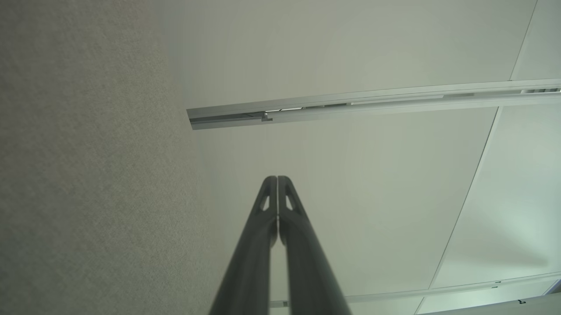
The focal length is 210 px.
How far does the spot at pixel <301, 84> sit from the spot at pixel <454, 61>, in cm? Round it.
45 cm.
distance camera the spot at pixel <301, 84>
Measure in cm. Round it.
63 cm.
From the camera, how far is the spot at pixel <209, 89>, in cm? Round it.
62 cm.
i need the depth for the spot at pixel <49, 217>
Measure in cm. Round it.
12 cm.
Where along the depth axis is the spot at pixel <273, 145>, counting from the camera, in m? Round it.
0.73 m.
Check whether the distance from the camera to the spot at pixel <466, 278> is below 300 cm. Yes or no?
Yes.
